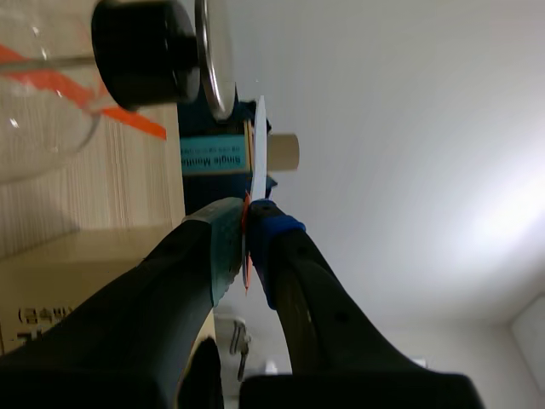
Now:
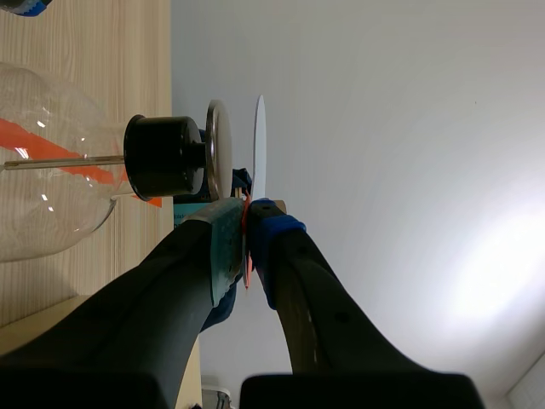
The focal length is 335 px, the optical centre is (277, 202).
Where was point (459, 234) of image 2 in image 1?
[478, 172]
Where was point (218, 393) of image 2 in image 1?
[234, 321]
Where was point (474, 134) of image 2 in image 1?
[508, 60]
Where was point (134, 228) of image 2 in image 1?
[138, 160]
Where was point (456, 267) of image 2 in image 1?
[470, 206]
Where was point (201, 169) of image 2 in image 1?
[196, 71]
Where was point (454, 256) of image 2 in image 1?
[470, 194]
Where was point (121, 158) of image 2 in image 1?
[91, 57]
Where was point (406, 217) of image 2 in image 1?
[424, 153]
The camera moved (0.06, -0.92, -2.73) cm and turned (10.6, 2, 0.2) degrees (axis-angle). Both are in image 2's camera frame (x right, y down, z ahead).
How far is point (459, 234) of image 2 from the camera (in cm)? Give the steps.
Match in image 1: (478, 172)
Lens distortion: small
Without the rotation = (478, 172) rotated by (-10.6, -2, -0.2) degrees = (462, 233)
Parallax in x = 462 - 459 = 3 px, too small to triangulate
Depth ≈ 128.9 cm
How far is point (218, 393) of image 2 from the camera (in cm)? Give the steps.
Match in image 1: (234, 321)
Lens distortion: small
Without the rotation = (234, 321) rotated by (-10.6, -2, -0.2) degrees = (218, 398)
Parallax in y = 398 - 393 = 5 px, too small to triangulate
Depth ≈ 186.5 cm
